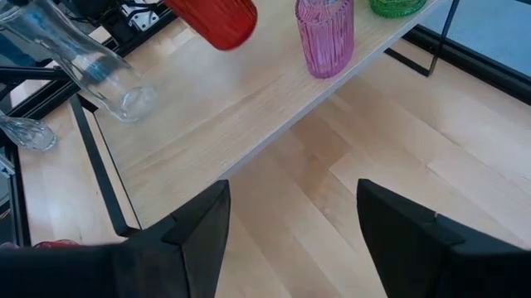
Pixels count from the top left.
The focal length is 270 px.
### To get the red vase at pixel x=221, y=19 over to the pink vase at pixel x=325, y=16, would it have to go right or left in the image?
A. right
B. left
A.

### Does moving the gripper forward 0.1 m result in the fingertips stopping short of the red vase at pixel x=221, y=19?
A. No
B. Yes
B.

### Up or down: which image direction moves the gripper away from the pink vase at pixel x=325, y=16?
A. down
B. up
A.

